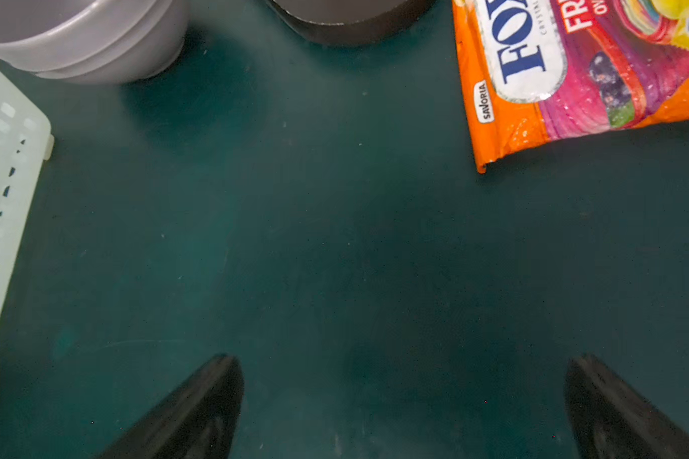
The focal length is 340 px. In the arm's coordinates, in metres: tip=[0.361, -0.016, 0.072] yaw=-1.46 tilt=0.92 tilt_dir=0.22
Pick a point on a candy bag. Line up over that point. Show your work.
Candy bag: at (635, 30)
Going straight down, the gripper lands at: (415, 370)
Error right in the image: about 0.112 m
Error up in the image: about 0.138 m
Image right, in the arm's axes = (cos(yaw), sin(yaw)) = (cos(-1.46), sin(-1.46)) = (0.111, -0.994)
Image up, in the arm's axes = (-sin(yaw), cos(yaw)) = (0.994, 0.111)
Move = error right * image right + error up * image up = 0.112 * (0.111, -0.994) + 0.138 * (0.994, 0.111) = (0.150, -0.096) m
Goal = tip + move = (0.361, -0.016) + (0.150, -0.096) = (0.511, -0.112) m
Distance to move = sqrt(0.150^2 + (-0.096)^2) = 0.178 m
Already lined up (within 0.02 m)? 0.178 >= 0.02, so no
